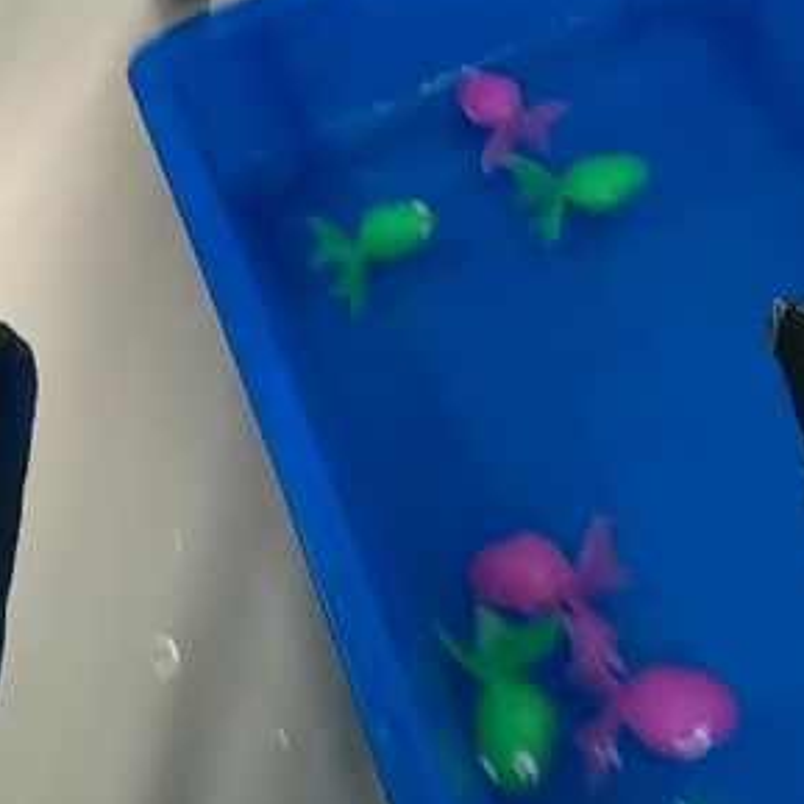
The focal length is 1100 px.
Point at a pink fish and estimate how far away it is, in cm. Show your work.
Location: (680, 713)
Edge pixels: (588, 723), (735, 723)
Size in the image = 735 − 588 = 147 px
Real size ≈ 3.0 cm
Depth = focal length × real size / size in the image = 1100 × 3.0 / 147 = 22.4 cm
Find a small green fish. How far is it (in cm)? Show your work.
Location: (513, 716)
Edge pixels: (496, 785), (501, 618)
Size in the image = √((501 − 496)² + (785 − 618)²) = 167 px
Real size ≈ 3.4 cm
Depth = focal length × real size / size in the image = 1100 × 3.4 / 167 = 22.4 cm
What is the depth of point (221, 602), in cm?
29.0
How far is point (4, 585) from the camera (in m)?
0.086
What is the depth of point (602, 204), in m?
0.315
